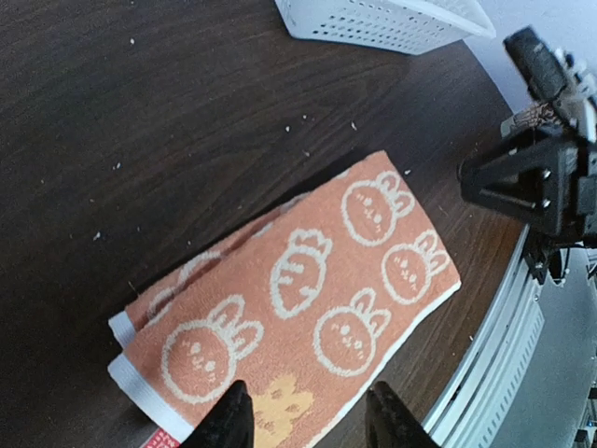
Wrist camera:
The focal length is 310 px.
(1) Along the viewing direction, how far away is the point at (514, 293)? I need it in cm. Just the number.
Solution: 34.1
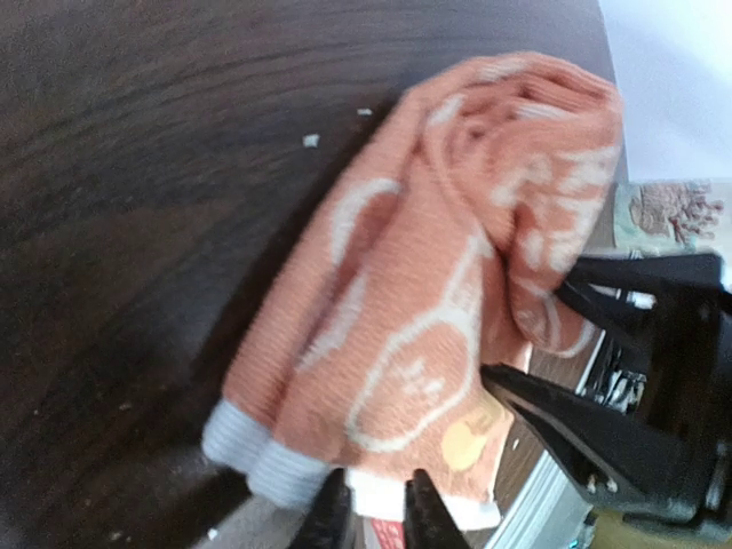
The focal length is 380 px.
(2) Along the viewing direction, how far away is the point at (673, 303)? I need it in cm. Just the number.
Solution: 11.8
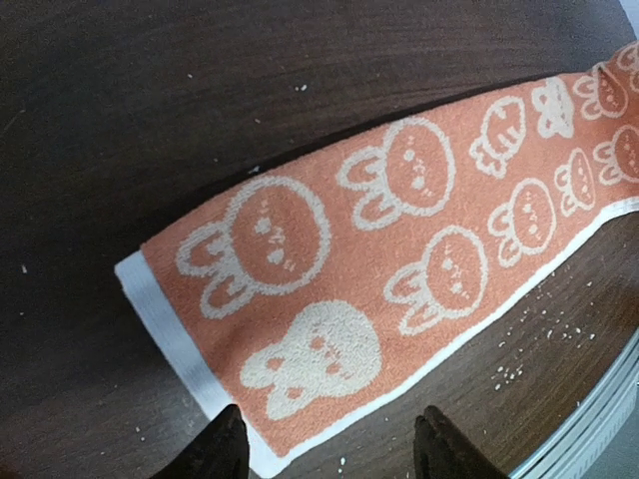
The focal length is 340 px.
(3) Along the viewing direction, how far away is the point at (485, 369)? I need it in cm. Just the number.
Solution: 19.2
